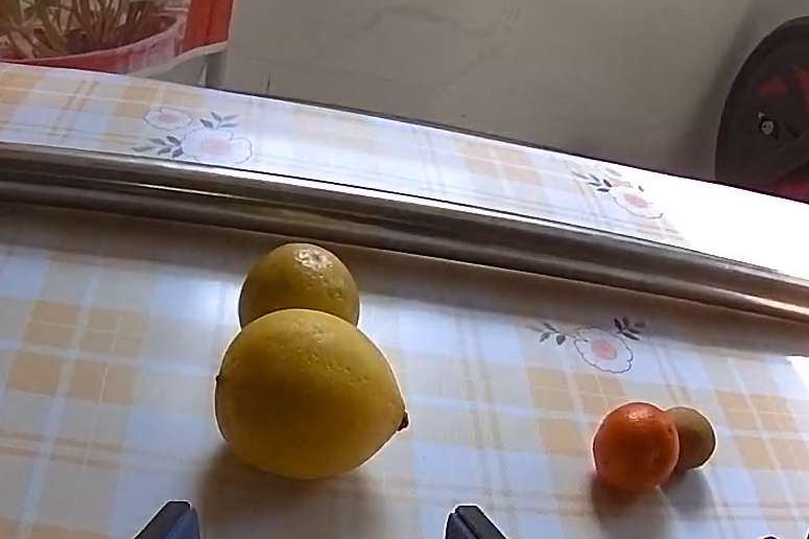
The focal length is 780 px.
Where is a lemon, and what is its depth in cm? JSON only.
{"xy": [308, 400], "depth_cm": 24.1}
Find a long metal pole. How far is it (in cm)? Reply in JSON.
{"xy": [111, 183], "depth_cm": 34.1}
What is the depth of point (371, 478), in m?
0.278
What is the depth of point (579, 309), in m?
0.375
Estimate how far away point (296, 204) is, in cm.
35.4
